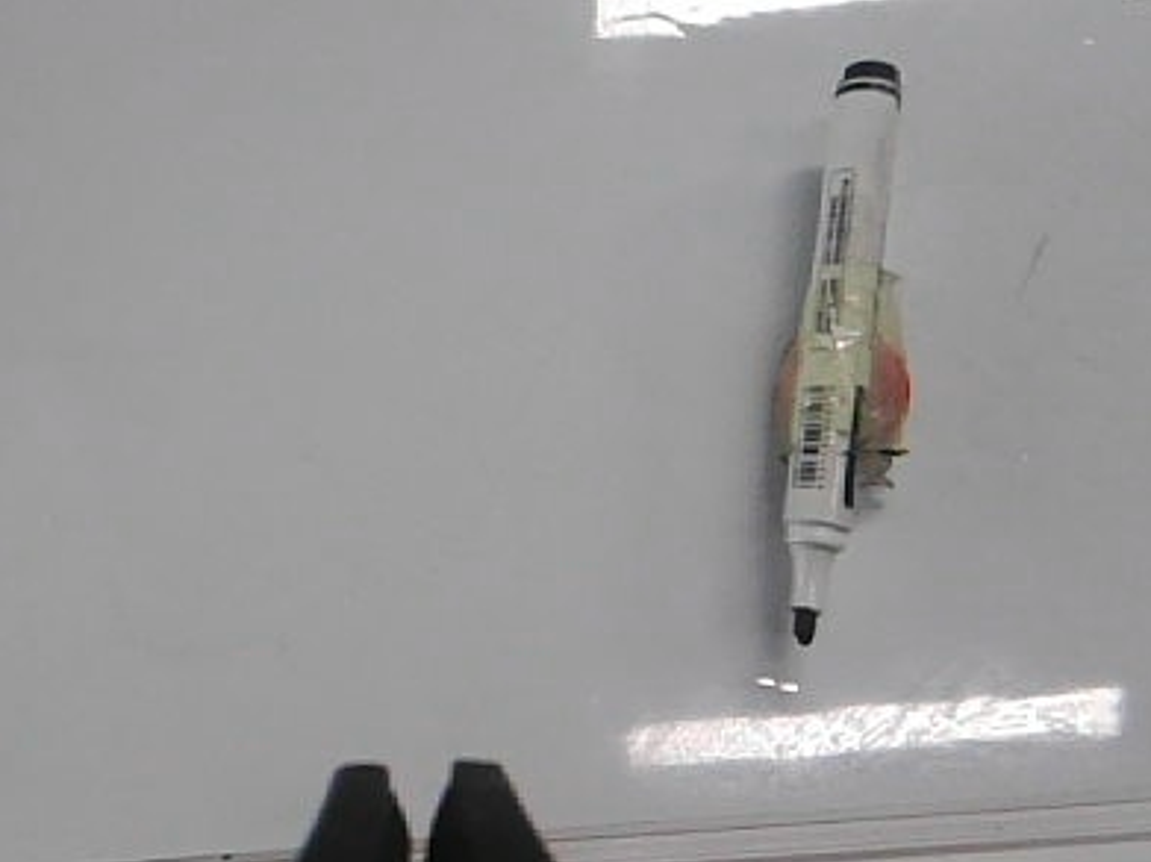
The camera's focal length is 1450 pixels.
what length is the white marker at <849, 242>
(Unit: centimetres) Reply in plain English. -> Physically, the white marker at <849, 242> is about 13.7 centimetres in length.
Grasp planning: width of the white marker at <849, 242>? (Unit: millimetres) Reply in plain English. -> The width across the white marker at <849, 242> works out to 17 millimetres.
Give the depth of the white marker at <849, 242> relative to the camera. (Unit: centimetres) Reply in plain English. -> The white marker at <849, 242> is at a depth of 33.5 centimetres.
